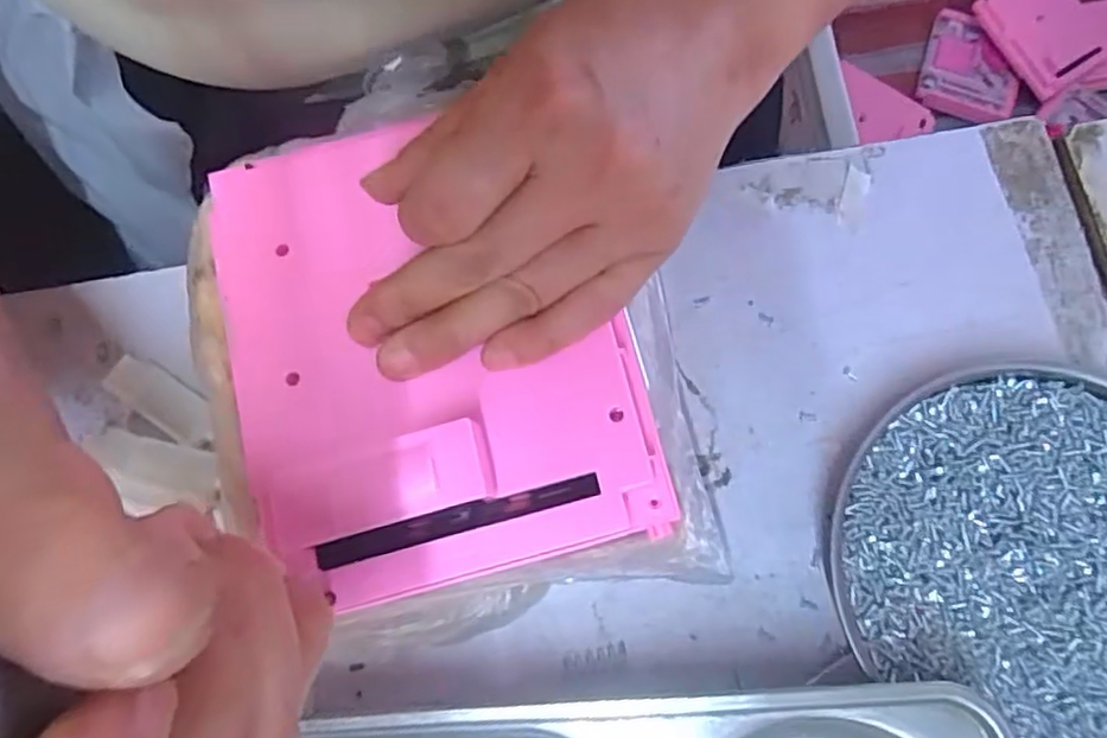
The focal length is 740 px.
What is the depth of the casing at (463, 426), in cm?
23.7
